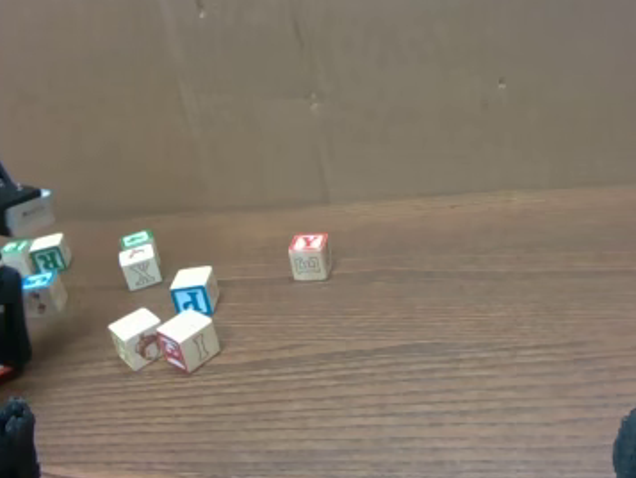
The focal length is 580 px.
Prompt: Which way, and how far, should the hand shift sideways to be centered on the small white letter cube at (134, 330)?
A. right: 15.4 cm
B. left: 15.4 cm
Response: B

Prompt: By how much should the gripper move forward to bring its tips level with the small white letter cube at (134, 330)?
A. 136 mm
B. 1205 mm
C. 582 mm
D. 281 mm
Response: D

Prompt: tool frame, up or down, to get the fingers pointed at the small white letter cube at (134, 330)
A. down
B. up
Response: A

